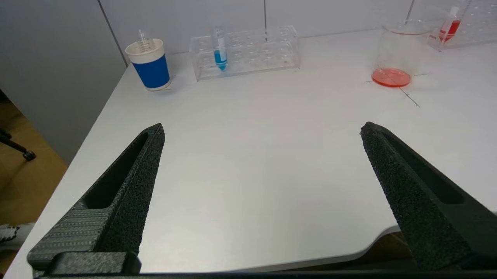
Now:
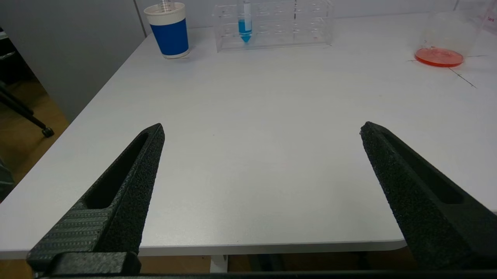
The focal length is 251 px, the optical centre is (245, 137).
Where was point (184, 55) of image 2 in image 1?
[166, 86]
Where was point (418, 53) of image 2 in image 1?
[374, 74]
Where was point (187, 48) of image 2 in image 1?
[168, 79]
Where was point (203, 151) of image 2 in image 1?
[193, 186]
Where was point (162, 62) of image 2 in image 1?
[146, 95]
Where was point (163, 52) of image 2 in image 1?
[146, 86]
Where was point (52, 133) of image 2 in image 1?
[34, 156]
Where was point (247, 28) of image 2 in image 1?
[222, 59]
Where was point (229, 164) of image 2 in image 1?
[216, 196]
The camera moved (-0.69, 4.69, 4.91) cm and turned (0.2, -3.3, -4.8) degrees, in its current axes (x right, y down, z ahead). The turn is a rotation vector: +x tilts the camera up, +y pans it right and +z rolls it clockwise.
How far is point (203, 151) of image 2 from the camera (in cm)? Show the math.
Same point in image 1: (193, 186)
Lens distortion: small
Corrected for the turn = (193, 186) rotated by (-0.2, 3.3, 4.8) degrees = (204, 183)
Parallax in y = 183 - 151 = 32 px
Pixels from centre = 183 - 137 = 46 px
Depth = (focal length * move down - pixels from centre * move ahead) / parallax = (251 * 4.69 - 46 * 4.91) / 32 = (1177.19 - 225.86) / 32 = 951.33 / 32 = 29.7 cm
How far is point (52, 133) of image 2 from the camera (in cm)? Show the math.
Same point in image 1: (34, 156)
Lens distortion: small
Corrected for the turn = (34, 156) rotated by (-0.2, 3.3, 4.8) degrees = (57, 140)
Parallax in y = 140 - 133 = 7 px, too small to triangulate
Estimated depth ~ 163.6 cm
